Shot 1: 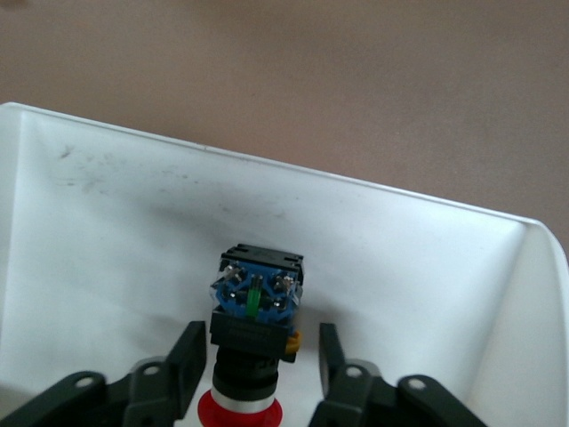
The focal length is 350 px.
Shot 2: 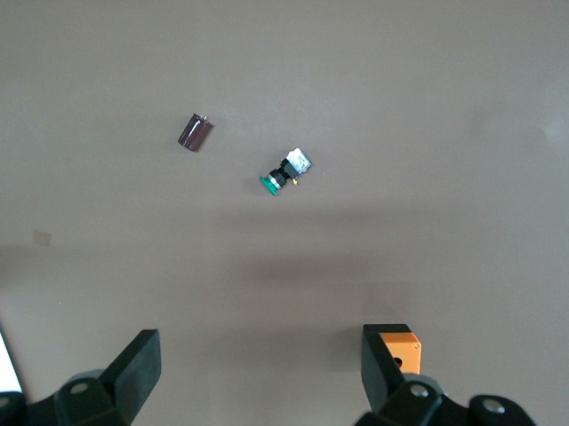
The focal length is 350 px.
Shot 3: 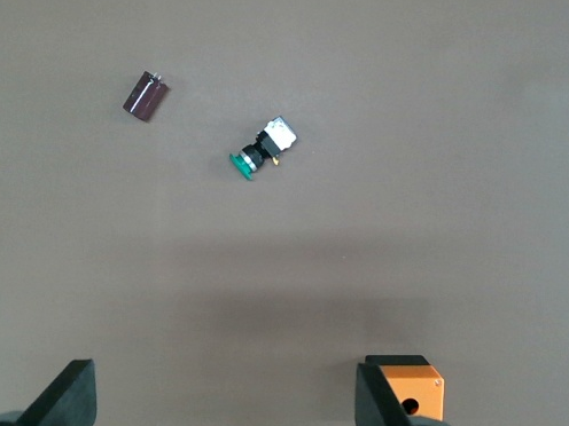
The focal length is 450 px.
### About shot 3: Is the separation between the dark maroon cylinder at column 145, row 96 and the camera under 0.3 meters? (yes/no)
no

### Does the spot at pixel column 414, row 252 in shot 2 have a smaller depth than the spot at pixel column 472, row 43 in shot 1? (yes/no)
no

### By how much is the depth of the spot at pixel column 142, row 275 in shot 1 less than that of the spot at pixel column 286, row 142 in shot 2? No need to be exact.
0.34 meters

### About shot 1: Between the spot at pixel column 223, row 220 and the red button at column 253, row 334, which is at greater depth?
the spot at pixel column 223, row 220

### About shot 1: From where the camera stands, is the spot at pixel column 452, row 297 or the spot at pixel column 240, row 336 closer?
the spot at pixel column 240, row 336

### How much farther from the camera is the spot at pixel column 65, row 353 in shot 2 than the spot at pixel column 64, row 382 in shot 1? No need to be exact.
0.50 meters

